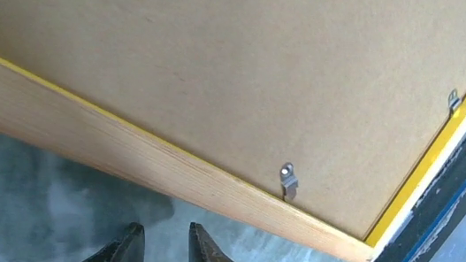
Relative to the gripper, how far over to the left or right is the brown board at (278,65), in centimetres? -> 4.2 cm right
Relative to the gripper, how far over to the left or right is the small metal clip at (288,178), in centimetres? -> 5.6 cm right
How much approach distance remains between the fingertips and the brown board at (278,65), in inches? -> Around 1.6 in
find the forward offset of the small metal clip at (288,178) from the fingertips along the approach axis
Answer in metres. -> Around 0.032 m
